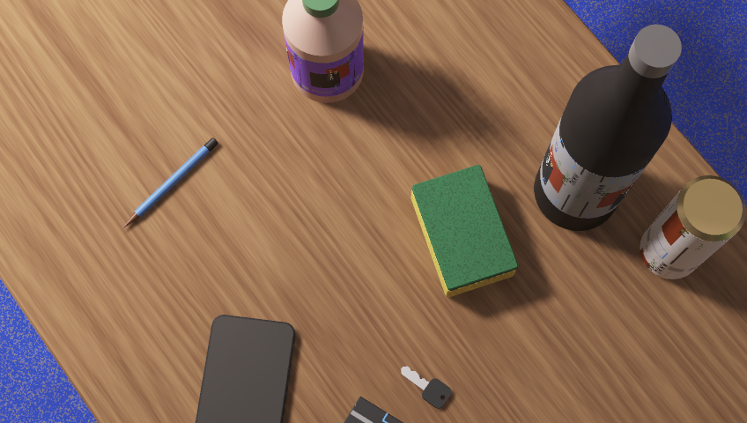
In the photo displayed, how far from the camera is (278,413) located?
3.093 feet

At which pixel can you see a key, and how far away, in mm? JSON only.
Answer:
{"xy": [429, 388], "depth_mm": 953}

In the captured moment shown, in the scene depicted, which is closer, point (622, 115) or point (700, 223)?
point (622, 115)

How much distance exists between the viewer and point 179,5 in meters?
1.059

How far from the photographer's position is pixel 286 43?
37.75 inches

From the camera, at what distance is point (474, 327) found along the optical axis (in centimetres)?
97.2

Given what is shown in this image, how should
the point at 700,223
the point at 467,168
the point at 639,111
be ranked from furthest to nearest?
the point at 467,168, the point at 700,223, the point at 639,111

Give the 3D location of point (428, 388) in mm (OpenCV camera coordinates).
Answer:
(46, 149, 953)

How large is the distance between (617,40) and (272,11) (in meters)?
0.902

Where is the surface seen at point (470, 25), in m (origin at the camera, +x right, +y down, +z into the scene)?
(0.091, -0.173, 1.053)

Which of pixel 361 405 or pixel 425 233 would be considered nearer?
pixel 361 405

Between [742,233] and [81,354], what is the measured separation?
0.584 m

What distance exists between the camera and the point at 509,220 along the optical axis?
999mm

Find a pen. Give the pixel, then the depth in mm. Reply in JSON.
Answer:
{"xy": [173, 181], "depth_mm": 1002}

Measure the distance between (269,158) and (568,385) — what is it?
0.330 meters

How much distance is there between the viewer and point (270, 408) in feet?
3.097

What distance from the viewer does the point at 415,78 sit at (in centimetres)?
103.8

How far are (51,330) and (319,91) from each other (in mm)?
312

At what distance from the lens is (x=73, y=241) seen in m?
0.994
